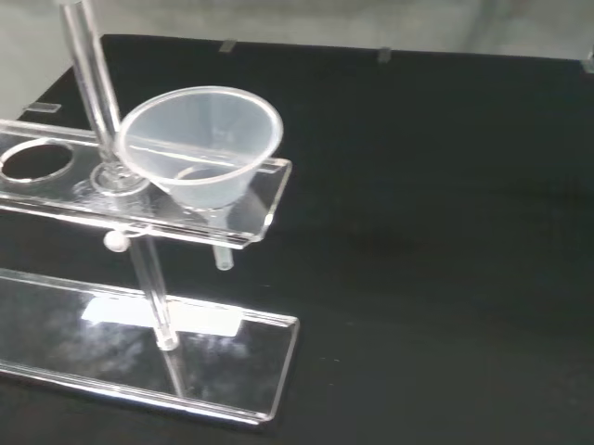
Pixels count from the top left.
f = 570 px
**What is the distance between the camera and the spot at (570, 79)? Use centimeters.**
81.3 centimeters

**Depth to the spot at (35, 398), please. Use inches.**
17.0 inches

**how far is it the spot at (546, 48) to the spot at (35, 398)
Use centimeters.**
110.0 centimeters

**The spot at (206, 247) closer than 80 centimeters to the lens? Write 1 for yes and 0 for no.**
1

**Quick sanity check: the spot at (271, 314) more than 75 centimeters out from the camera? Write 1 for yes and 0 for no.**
0

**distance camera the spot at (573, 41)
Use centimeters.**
112.6 centimeters

